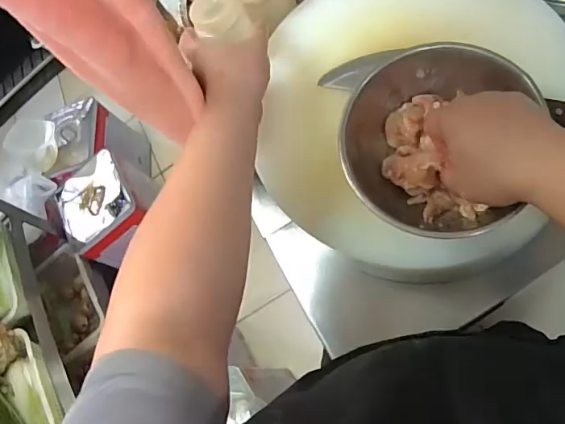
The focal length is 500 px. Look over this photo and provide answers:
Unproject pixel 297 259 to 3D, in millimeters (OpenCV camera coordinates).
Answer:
(17, 56, 576)

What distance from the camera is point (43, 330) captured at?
3.292 ft

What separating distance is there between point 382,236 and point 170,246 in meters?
0.191

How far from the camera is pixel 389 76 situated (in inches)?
17.14

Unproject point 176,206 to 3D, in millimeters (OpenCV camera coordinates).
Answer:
(-79, -4, 362)

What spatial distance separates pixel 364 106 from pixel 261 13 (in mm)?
177

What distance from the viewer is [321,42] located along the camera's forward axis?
0.516 metres

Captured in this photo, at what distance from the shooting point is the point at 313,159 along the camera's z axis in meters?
0.476

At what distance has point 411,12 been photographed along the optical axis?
485 mm

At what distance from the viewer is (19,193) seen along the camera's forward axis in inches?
53.21

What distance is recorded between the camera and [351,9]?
510 mm

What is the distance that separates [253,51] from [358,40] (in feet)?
0.427

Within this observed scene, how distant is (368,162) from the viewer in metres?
0.424

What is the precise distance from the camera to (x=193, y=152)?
15.51 inches

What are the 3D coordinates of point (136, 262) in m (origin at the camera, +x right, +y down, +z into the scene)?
(-0.106, 0.037, 0.348)
